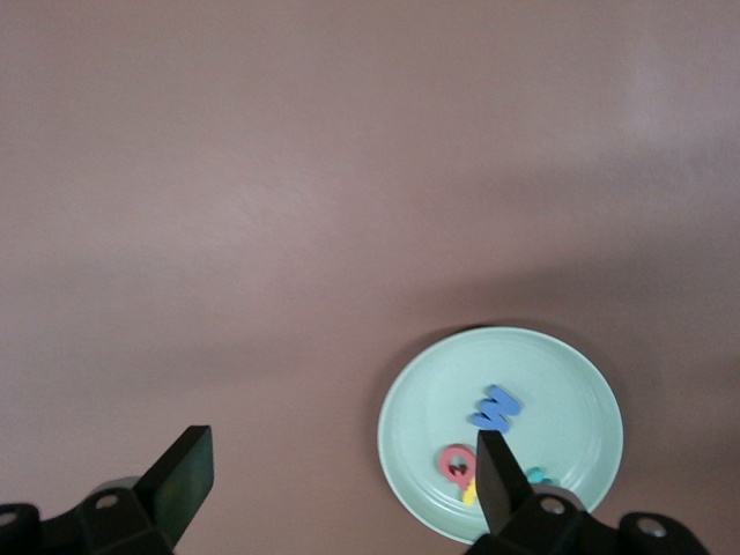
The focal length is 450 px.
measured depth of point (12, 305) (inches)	16.5
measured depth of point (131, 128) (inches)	14.9
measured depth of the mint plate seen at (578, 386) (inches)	14.8
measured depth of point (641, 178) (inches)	13.8
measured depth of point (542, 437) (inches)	15.4
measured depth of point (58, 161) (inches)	15.3
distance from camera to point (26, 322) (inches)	16.5
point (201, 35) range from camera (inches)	14.2
